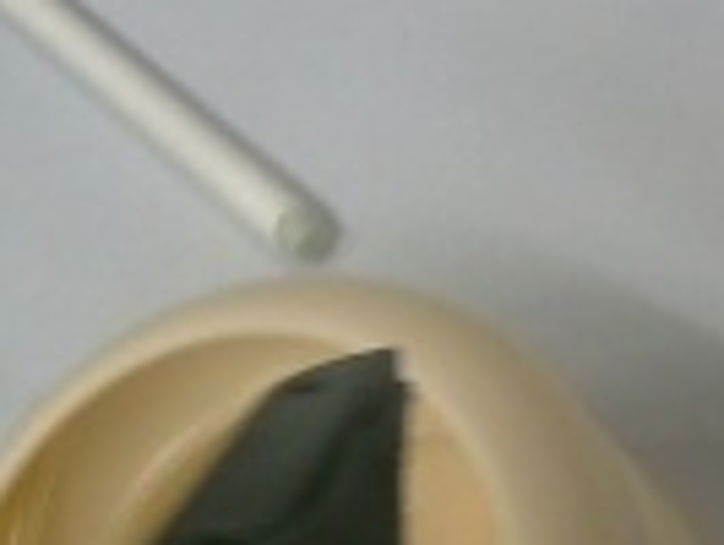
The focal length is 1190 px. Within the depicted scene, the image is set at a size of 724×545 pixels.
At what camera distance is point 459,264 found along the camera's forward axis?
0.270m

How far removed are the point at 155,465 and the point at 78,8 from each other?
0.667ft

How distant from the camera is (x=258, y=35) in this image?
32.4cm

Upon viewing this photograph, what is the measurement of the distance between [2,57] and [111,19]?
3.4 centimetres

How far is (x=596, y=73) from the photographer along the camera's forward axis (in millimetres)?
276

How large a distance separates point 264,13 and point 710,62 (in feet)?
0.397

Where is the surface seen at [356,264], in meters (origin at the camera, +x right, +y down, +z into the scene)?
(0.000, -0.002, 0.282)

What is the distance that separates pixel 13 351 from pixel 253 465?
241 mm

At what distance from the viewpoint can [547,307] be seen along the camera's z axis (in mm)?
257

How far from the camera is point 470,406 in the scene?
14.9 centimetres

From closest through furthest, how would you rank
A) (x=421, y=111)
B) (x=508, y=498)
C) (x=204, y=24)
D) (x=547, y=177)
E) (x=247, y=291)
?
1. (x=508, y=498)
2. (x=247, y=291)
3. (x=547, y=177)
4. (x=421, y=111)
5. (x=204, y=24)

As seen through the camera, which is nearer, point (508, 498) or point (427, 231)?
point (508, 498)

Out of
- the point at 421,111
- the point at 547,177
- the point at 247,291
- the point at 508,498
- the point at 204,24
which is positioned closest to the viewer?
the point at 508,498

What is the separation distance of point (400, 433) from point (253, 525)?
26 millimetres

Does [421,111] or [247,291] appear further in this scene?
[421,111]

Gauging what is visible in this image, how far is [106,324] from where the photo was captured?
0.305 meters

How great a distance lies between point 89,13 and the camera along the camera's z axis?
1.152 feet

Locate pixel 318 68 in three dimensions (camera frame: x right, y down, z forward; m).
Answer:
(-0.009, -0.051, 0.311)

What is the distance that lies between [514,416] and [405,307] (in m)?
0.022

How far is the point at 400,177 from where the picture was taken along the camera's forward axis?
28.7 cm

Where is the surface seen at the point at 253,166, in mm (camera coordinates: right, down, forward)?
(-24, -25, 296)

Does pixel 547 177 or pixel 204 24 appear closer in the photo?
pixel 547 177

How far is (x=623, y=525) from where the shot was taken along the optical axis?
5.71 inches
